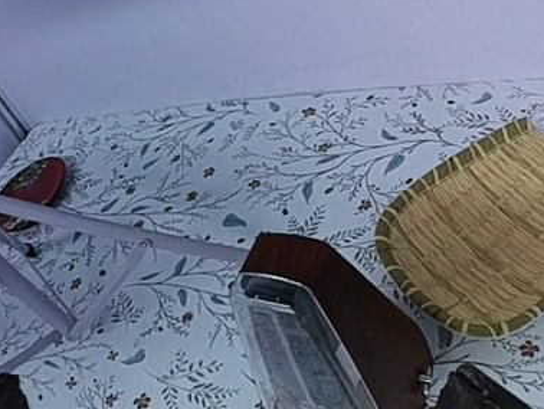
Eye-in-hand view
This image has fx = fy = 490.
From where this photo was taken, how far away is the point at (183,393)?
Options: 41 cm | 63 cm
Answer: 41 cm
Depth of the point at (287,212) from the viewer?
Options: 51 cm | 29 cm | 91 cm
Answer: 51 cm
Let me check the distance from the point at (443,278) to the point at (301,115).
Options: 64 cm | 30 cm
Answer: 30 cm
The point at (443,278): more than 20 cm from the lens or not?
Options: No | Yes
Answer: Yes
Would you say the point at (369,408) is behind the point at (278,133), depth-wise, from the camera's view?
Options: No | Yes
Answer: No
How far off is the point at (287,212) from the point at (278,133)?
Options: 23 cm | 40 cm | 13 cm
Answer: 13 cm
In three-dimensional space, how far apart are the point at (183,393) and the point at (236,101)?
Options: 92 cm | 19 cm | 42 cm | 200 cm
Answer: 42 cm
